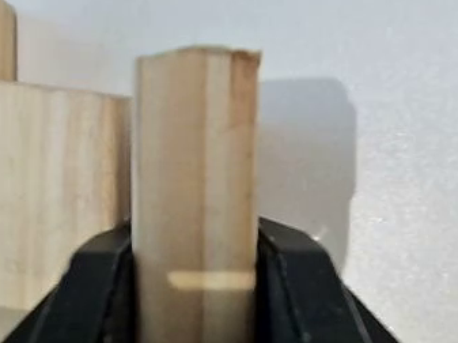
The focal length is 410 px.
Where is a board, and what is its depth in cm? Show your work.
Location: (195, 112)
Opposite edges: (138, 276), (254, 277)
Apparent size = √((254 − 138)² + (277 − 276)²) = 116 px
Real size ≈ 2.1 cm
Depth = focal length × real size ÷ apparent size = 410 × 2.1 ÷ 116 = 7.4 cm
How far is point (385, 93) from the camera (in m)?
0.099
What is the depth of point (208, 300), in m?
0.072
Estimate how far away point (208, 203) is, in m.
0.072
